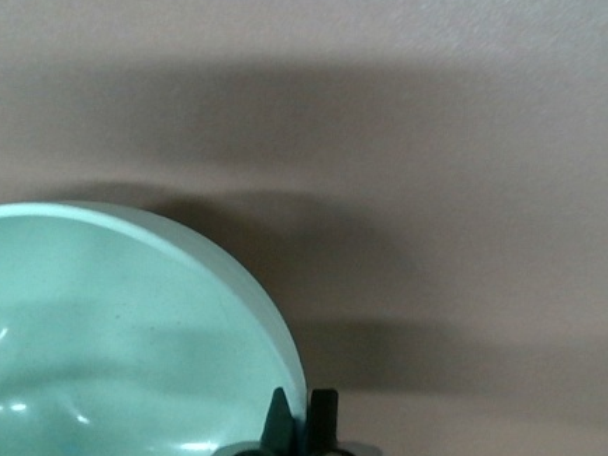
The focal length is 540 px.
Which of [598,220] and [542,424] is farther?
[542,424]

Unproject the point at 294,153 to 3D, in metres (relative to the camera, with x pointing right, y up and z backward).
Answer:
(-0.003, 0.023, -0.169)

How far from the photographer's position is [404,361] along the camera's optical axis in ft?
0.61

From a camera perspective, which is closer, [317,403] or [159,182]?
[317,403]

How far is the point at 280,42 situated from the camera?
159 millimetres

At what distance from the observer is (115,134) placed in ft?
0.58

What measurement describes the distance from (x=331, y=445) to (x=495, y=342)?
77 mm

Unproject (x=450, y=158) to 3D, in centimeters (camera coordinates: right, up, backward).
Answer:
(4.4, 2.1, -16.2)

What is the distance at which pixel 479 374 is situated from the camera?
0.18 m

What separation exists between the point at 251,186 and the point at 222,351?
0.06 metres

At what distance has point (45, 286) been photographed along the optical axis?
0.19 meters

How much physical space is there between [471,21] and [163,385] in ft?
0.53

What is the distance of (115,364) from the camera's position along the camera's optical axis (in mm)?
204

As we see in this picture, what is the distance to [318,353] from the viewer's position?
0.628 feet

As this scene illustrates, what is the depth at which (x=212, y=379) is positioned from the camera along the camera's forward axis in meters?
0.20

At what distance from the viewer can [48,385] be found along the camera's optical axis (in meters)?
0.20

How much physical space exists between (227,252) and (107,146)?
0.170ft

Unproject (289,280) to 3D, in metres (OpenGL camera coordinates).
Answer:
(-0.005, -0.018, -0.184)

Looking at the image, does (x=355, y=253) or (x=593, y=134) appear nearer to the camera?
(x=593, y=134)

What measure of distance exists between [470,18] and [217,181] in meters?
0.09

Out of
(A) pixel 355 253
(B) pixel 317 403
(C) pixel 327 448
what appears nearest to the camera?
(C) pixel 327 448

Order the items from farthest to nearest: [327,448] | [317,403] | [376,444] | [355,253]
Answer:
[376,444] → [355,253] → [317,403] → [327,448]

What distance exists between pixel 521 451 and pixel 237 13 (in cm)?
17.7
